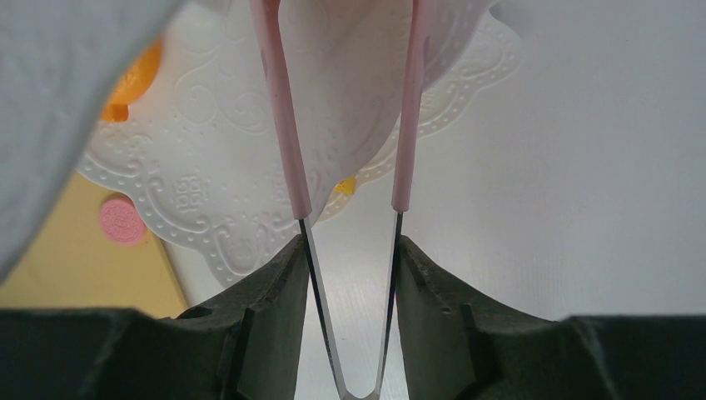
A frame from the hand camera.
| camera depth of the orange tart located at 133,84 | 6.0 inches |
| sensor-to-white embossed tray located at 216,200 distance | 6.9 inches |
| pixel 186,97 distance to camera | 6.4 inches |
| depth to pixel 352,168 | 6.1 inches |
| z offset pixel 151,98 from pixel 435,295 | 3.1 inches |
